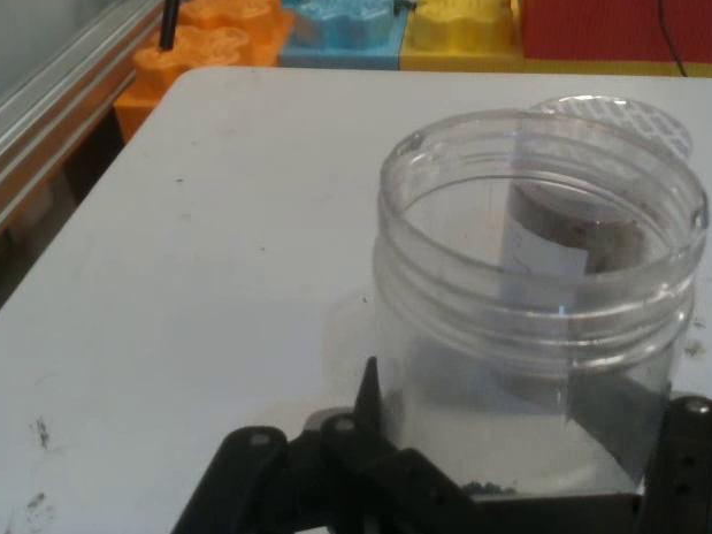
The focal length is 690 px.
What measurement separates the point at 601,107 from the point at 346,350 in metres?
0.159

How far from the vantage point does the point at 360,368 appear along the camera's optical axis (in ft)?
1.087

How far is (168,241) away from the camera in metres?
0.410

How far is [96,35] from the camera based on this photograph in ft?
2.501

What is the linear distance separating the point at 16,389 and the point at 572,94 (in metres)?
0.427

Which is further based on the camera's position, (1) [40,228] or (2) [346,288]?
(1) [40,228]

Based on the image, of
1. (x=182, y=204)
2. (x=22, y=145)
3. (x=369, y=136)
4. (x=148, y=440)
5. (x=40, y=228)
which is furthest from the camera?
(x=40, y=228)

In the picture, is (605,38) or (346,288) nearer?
(346,288)

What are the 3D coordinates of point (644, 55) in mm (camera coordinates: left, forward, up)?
(-323, 783, 236)

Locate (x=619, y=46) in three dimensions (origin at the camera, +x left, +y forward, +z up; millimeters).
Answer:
(-293, 779, 246)

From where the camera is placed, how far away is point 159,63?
72.8 centimetres

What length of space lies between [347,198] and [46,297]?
0.597ft

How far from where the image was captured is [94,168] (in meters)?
0.845

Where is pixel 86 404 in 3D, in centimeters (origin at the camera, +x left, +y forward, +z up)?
(12.2, 32.0, -6.3)

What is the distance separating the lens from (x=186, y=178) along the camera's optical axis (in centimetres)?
46.0

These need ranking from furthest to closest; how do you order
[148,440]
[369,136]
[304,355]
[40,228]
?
[40,228], [369,136], [304,355], [148,440]

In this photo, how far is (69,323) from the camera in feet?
1.179

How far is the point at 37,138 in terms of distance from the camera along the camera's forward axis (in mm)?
632

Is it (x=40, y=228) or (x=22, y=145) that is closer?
(x=22, y=145)

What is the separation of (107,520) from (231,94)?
36.1 cm

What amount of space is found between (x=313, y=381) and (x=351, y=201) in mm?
147

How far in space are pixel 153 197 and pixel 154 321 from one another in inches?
4.51

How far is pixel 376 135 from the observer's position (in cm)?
49.8
